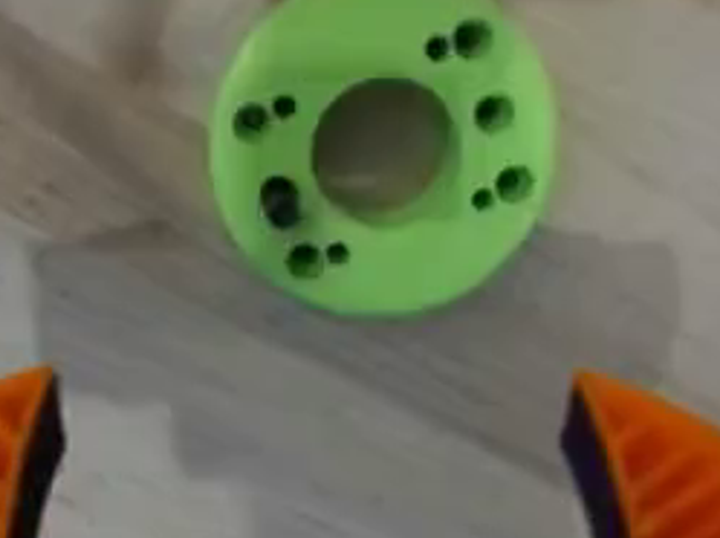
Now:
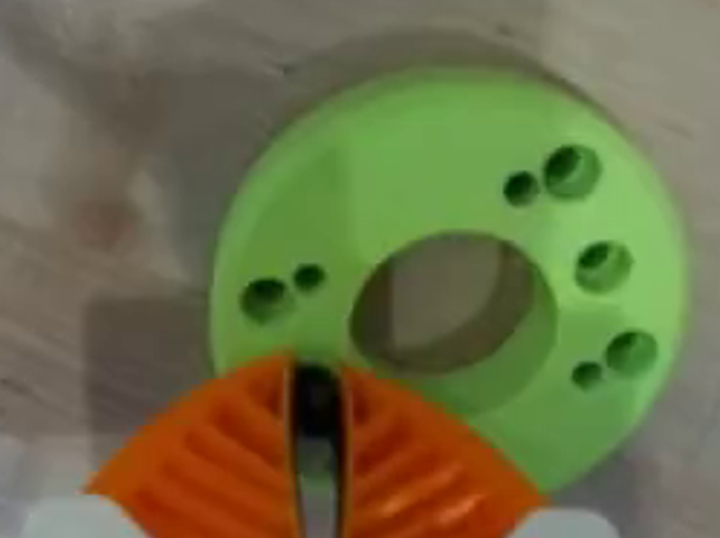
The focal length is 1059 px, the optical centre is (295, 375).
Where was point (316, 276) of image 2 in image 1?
[289, 105]
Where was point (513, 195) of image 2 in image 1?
[432, 52]
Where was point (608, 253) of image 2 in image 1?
[499, 107]
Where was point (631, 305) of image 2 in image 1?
[514, 145]
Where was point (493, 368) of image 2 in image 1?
[415, 202]
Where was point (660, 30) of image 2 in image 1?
out of view
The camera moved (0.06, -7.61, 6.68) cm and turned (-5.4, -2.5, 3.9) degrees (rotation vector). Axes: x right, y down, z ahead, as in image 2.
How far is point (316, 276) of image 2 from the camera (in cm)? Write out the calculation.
In image 1: (289, 105)
Lens distortion: small
Corrected for the turn = (289, 105) rotated by (5.4, 2.5, -3.9) degrees = (313, -5)
Disparity in y = -5 - 276 = -281 px
Pixels from centre = -5 - 375 = -380 px
Depth = (focal length * move down - pixels from centre * move ahead) / disparity = (1059 * (-7.61) - (-380) * 6.68) / (-281) = (-8058.99 - (-2538.4)) / (-281) = -5520.59 / (-281) = 19.6 cm
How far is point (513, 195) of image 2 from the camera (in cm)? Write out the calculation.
In image 1: (432, 52)
Lens distortion: small
Corrected for the turn = (432, 52) rotated by (5.4, 2.5, -3.9) degrees = (458, -74)
Disparity in y = -74 - 195 = -269 px
Pixels from centre = -74 - 375 = -449 px
Depth = (focal length * move down - pixels from centre * move ahead) / disparity = (1059 * (-7.61) - (-449) * 6.68) / (-269) = (-8058.99 - (-2999.32)) / (-269) = -5059.67 / (-269) = 18.8 cm
